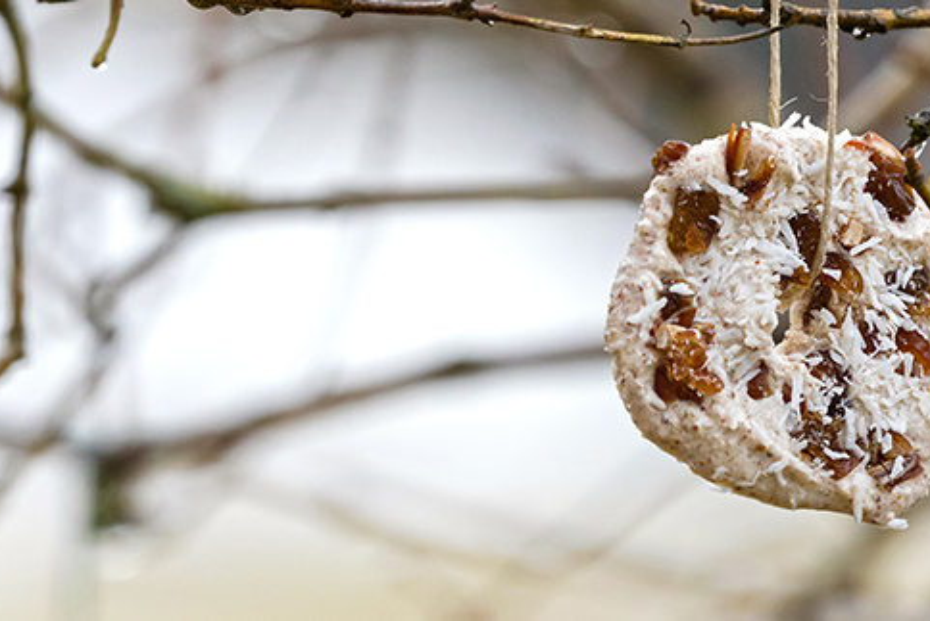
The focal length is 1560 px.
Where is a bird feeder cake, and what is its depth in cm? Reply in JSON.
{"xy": [832, 337], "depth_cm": 30.3}
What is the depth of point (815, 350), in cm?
30.6
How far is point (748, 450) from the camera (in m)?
0.290
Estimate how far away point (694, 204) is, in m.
0.291
